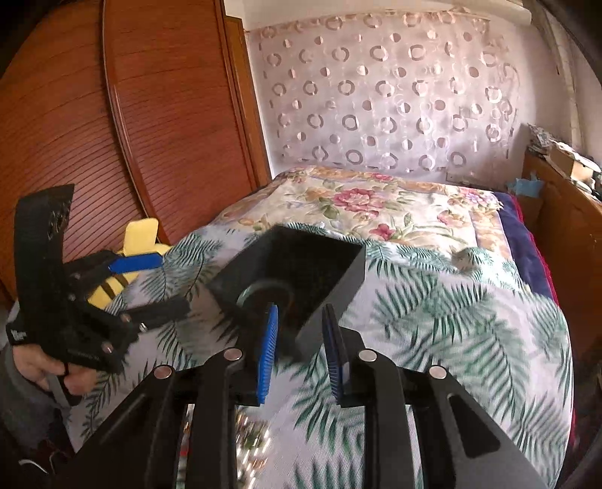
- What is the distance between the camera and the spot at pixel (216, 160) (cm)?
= 109.7
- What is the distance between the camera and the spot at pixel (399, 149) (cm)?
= 169.2
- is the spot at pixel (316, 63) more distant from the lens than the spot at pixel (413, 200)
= yes
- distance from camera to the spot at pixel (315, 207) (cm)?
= 106.4
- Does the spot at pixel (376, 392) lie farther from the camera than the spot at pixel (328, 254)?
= no
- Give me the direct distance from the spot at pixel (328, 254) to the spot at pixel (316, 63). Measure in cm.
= 203.6
